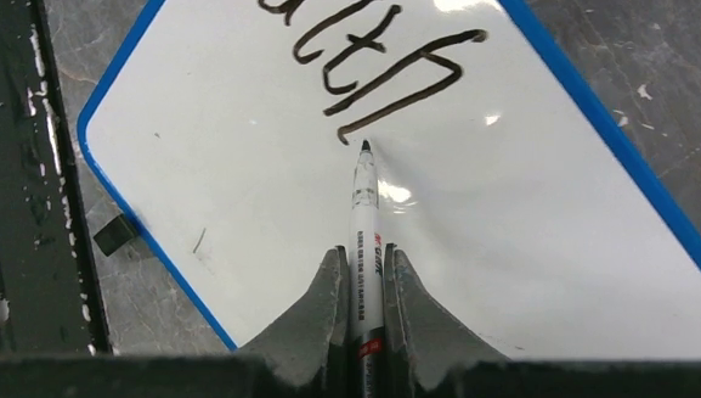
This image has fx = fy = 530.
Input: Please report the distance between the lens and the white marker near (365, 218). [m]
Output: It's roughly 0.155m from the lens.
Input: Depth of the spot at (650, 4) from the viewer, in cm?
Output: It's about 33.9cm away.
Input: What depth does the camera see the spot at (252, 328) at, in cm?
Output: That's 26.0cm.
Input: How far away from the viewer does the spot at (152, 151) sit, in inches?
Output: It's 9.9in away.
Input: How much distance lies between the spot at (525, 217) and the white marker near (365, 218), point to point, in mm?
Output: Looks like 61mm.
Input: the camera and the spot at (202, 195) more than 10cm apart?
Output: yes
